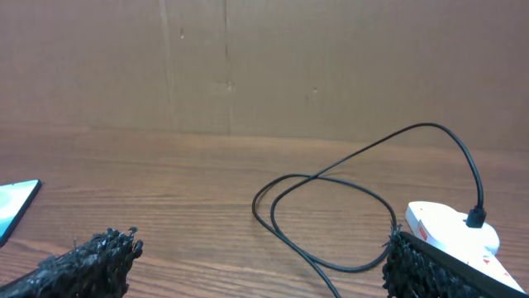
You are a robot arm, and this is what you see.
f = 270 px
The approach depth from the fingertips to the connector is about 15.9cm.
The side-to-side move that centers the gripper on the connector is 22.9cm right.
